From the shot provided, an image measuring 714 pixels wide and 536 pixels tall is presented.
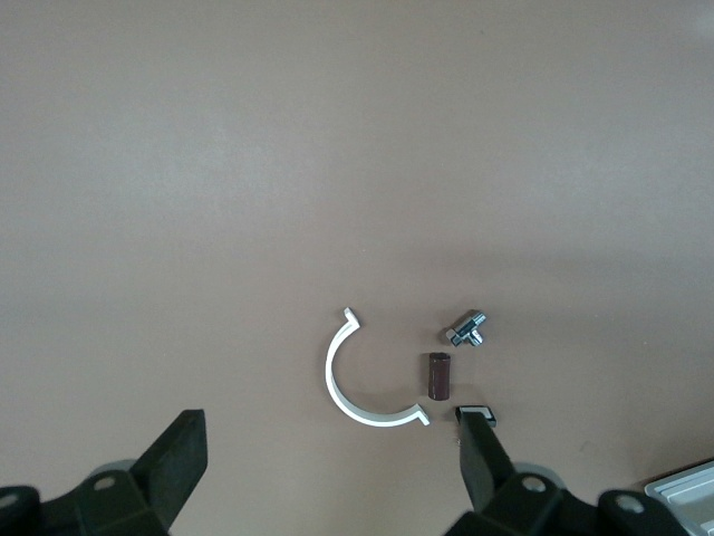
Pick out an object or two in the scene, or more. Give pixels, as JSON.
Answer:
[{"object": "white half-ring clamp", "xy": [380, 420]}]

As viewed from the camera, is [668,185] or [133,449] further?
[133,449]

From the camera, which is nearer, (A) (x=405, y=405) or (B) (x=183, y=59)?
(B) (x=183, y=59)

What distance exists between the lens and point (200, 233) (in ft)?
1.919

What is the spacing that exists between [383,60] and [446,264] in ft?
0.918

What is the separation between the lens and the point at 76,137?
0.563m

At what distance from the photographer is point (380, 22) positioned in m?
0.550

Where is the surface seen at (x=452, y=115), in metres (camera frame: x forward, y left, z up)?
(0.568, -0.121, 0.207)

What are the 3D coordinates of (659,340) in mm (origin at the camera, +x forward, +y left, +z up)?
(621, -434, -97)

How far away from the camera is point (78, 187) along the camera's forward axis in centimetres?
57.2

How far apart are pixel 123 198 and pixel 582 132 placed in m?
0.622

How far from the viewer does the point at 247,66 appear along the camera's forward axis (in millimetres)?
554

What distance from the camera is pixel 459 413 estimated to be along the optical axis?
618 mm

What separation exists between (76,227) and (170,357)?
21.7 centimetres

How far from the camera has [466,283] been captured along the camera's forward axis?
23.71 inches

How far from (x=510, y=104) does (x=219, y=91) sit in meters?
0.382

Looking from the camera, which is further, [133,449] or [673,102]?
[133,449]

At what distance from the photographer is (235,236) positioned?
1.924ft
